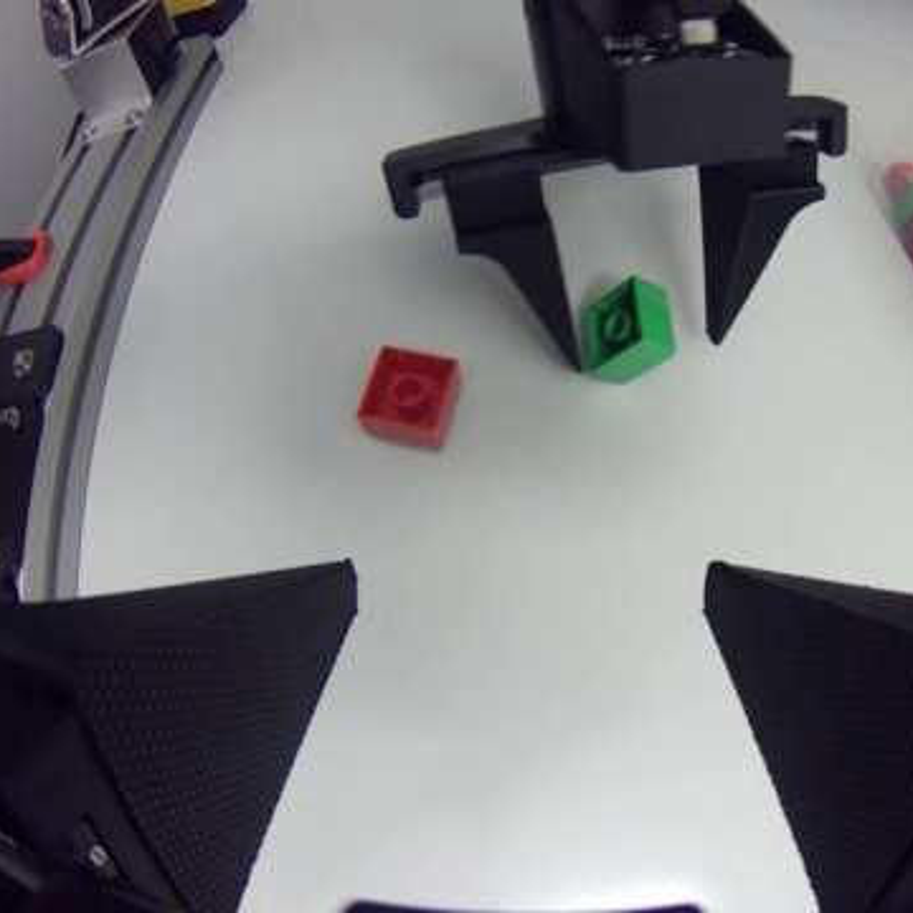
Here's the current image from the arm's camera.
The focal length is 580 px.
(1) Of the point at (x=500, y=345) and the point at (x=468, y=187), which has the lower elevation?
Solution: point at (x=500, y=345)
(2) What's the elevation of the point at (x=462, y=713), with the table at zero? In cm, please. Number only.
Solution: 0.0
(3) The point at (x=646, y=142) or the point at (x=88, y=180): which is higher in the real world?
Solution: point at (x=646, y=142)
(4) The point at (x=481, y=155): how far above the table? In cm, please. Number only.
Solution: 9.4
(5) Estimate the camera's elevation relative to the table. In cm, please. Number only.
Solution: 21.6
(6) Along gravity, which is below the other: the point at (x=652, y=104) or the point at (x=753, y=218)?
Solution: point at (x=753, y=218)
